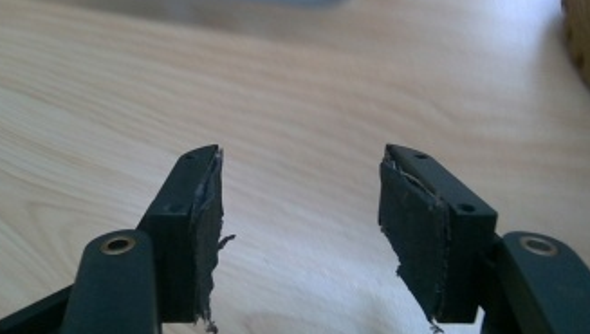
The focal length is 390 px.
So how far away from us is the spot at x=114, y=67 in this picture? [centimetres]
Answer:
24.5 cm from the camera.
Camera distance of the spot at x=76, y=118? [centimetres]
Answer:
That's 22.1 cm.
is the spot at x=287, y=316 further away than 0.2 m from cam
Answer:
no
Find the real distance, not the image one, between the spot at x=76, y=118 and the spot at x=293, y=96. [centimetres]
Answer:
Roughly 12.8 cm.
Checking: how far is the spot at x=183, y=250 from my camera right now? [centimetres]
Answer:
Looks like 7.1 cm.
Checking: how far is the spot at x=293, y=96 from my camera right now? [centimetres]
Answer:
Somewhere near 20.9 cm.
